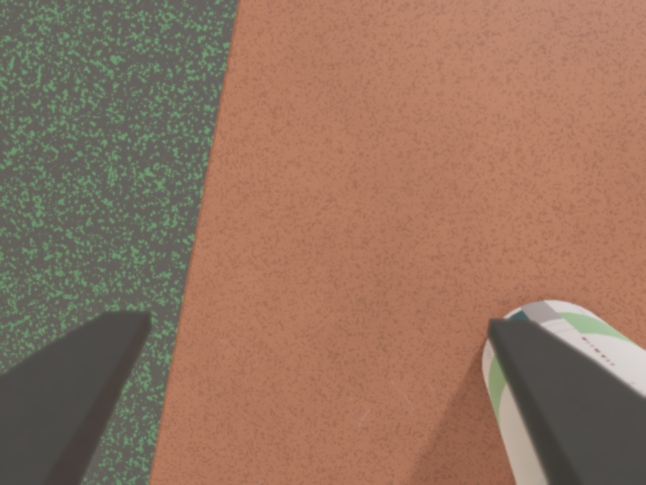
Depth to pixel x=96, y=210, please.
1. 993 mm
2. 487 mm
3. 2023 mm
-> 1. 993 mm
Tell me how far into the scene pixel x=4, y=171 sits, measured from the camera.
1. 534 mm
2. 1021 mm
3. 146 mm
4. 279 mm
-> 2. 1021 mm
What's the depth to pixel x=236, y=239?
1. 250 mm
2. 149 mm
3. 418 mm
-> 1. 250 mm
Pixel x=472, y=17 is how far from the camera?
1. 223 mm
2. 158 mm
-> 1. 223 mm
